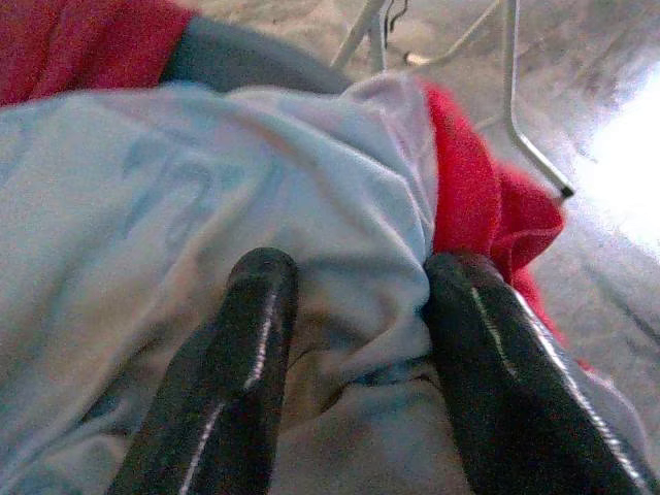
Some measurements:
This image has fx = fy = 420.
1. At what distance from the camera does point (639, 273) appear (centimetres)? Return JSON.
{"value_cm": 81}
2. How far back from the lens is point (50, 292) (centimetres)? Return JSON.
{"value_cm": 9}
3. How far is the pale grey-white cotton garment at (186, 196) from where the picture was taken (centimetres)? Return JSON.
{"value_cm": 11}
4. Give me the depth of the red fabric at (486, 196). Report lengths in centimetres. Return JSON.
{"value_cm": 10}
5. What's the distance from my viewpoint to point (103, 441) (centimetres)? Return JSON.
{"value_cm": 8}
6. Depth to point (51, 207), please. Report lengths in centimetres. Return JSON.
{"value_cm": 10}
7. the depth at point (330, 164) (centimetres)? Return JSON.
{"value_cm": 10}
